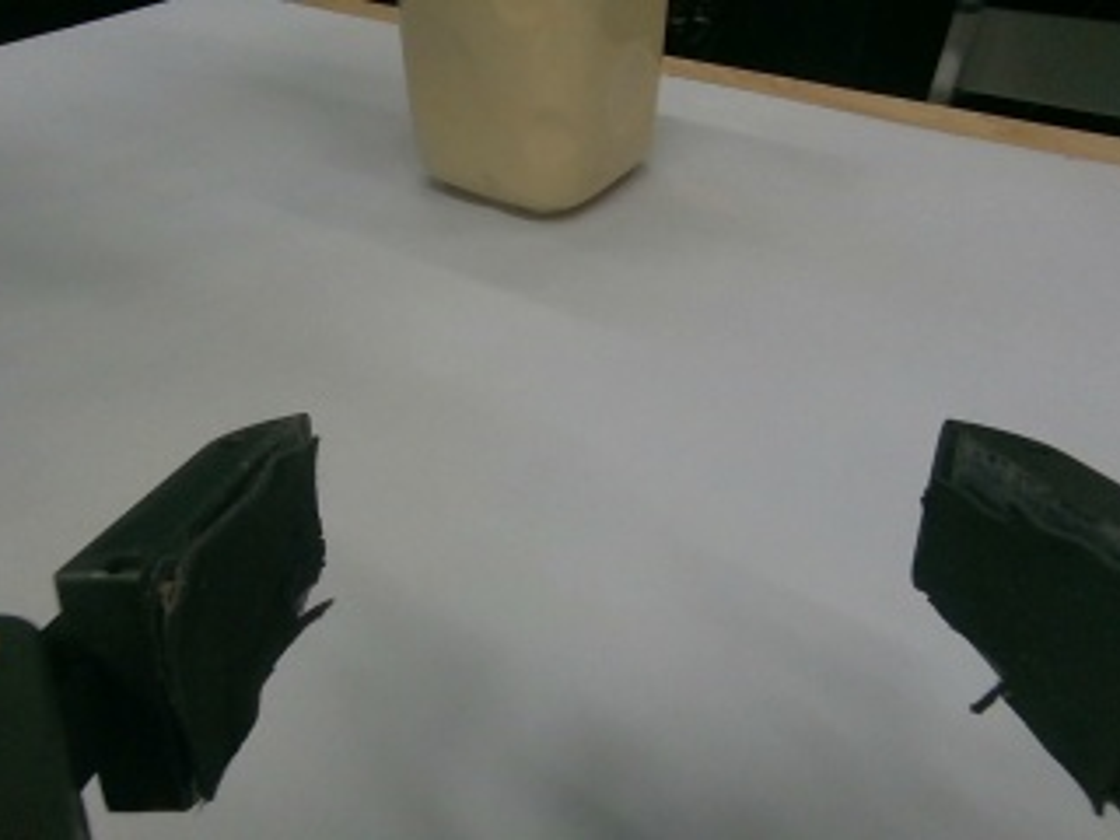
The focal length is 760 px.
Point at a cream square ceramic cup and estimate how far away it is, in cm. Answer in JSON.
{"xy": [533, 71], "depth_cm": 25.8}
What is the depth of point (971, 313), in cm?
24.9
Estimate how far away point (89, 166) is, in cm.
34.8
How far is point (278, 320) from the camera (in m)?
0.25
